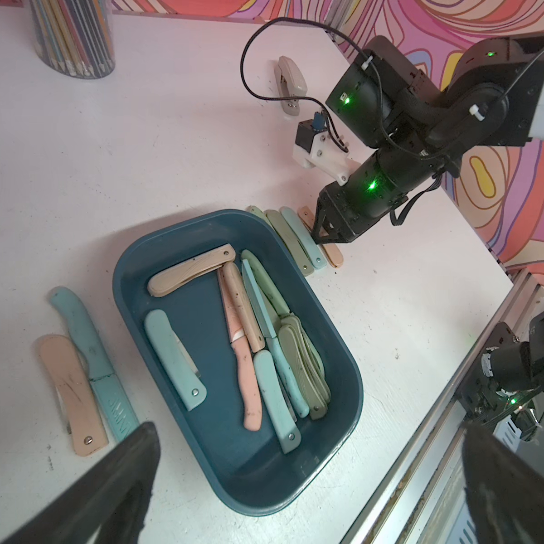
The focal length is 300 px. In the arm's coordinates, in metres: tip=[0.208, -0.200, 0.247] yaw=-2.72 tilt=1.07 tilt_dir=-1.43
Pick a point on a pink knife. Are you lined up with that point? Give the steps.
Pink knife: pixel (249, 388)
Going straight down, the gripper lands at: (206, 451)
Gap right in the image ≈ 0.042 m
Gap up in the image ≈ 0.052 m
Image right, in the arm's axes = (cos(yaw), sin(yaw)) = (cos(-2.72), sin(-2.72)) = (-0.912, -0.409)
Image up, in the arm's axes = (-sin(yaw), cos(yaw)) = (0.409, -0.912)
Move = gap right × image right + gap up × image up = 0.042 × (-0.912, -0.409) + 0.052 × (0.409, -0.912) = (-0.017, -0.065) m
Target = tip + move = (0.208, -0.200) + (-0.017, -0.065) = (0.191, -0.265) m
Length of the move = √((-0.017)² + (-0.065)²) = 0.067 m
Lined up (within 0.02 m)? 0.067 ≥ 0.02, so no
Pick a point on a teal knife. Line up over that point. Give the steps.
Teal knife: pixel (113, 401)
Going straight down, the gripper lands at: (206, 451)
Gap right in the image ≈ -0.072 m
Gap up in the image ≈ 0.035 m
Image right, in the arm's axes = (cos(yaw), sin(yaw)) = (cos(-2.72), sin(-2.72)) = (-0.912, -0.409)
Image up, in the arm's axes = (-sin(yaw), cos(yaw)) = (0.409, -0.912)
Move = gap right × image right + gap up × image up = -0.072 × (-0.912, -0.409) + 0.035 × (0.409, -0.912) = (0.080, -0.002) m
Target = tip + move = (0.208, -0.200) + (0.080, -0.002) = (0.288, -0.202) m
Length of the move = √(0.080² + (-0.002)²) = 0.080 m
Lined up already (within 0.02 m)? 0.080 ≥ 0.02, so no
